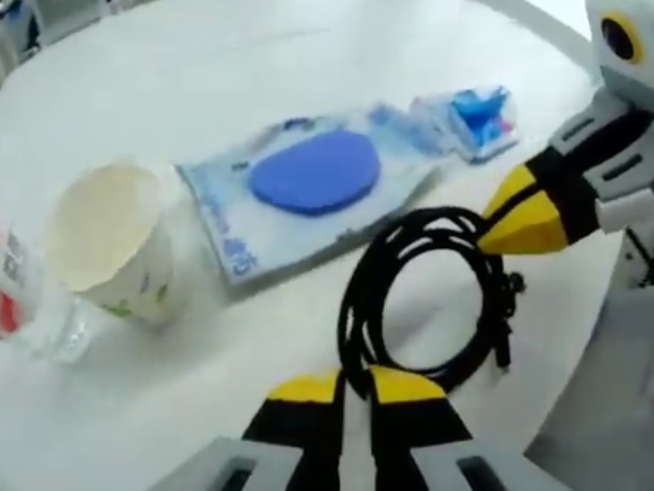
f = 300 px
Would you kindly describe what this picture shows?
Robotic grippers with yellow and black tips are positioned at a coiled black cable on a white table, which also holds a paper cup, a clear plastic bottle and soft packets in blue and white.
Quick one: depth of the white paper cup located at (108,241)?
I'd say 0.106 meters.
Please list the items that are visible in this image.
Paper cup, clear plastic bottle, wipes packet, small blue and white packet, black cable, robot grippers, white table.
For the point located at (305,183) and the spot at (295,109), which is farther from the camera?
Looks like the spot at (295,109).
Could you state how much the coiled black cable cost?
The price of the cable cannot be determined from the photograph.
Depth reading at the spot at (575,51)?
Around 1.221 meters.
